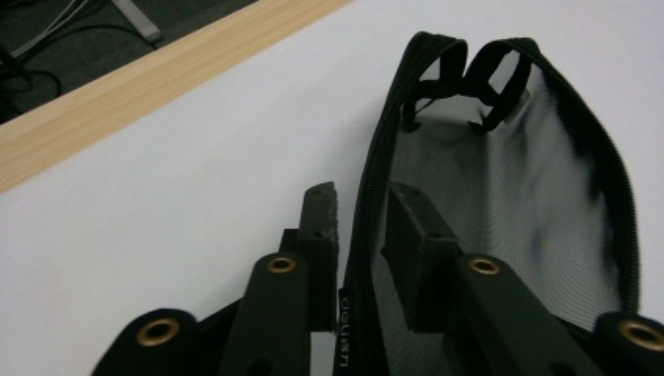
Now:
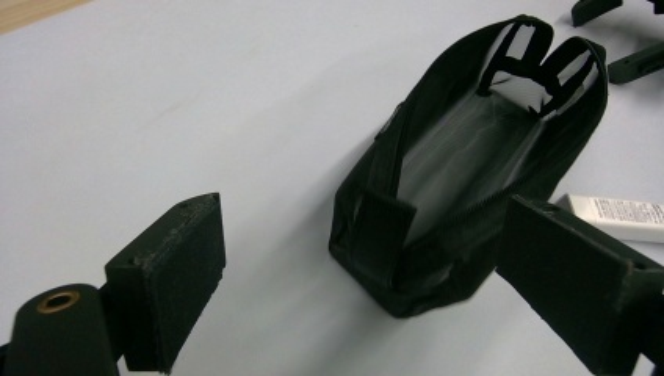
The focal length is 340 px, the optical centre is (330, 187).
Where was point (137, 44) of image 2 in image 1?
[305, 107]
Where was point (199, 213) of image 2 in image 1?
on the gripper
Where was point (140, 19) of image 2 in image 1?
[303, 74]
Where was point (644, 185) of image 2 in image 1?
out of view
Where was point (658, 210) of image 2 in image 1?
out of view
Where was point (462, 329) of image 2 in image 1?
out of view
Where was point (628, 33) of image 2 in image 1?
out of view
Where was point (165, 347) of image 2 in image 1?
on the gripper
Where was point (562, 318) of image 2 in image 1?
on the gripper
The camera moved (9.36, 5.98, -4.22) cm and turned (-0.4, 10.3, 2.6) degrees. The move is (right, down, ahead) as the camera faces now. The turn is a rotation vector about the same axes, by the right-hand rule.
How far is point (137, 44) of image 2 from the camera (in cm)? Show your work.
Same point in image 1: (305, 107)
Lens distortion: small
With the camera's turn undone = (305, 107) rotated by (0.4, -10.3, -2.6) degrees = (238, 105)
Shift in x = 238 − 137 = 101 px
Pixels from centre = 238 − 330 = -92 px
Depth = (focal length × move right − pixels from centre × move ahead) / shift = (340 × 9.36 − (-92) × (-4.22)) / 101 = (3182.4 − 388.24) / 101 = 2794.16 / 101 = 27.7 cm
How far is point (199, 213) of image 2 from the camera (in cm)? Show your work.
Same point in image 1: it moves with the camera, so can't triangulate
Estimated depth ≈ 8.2 cm
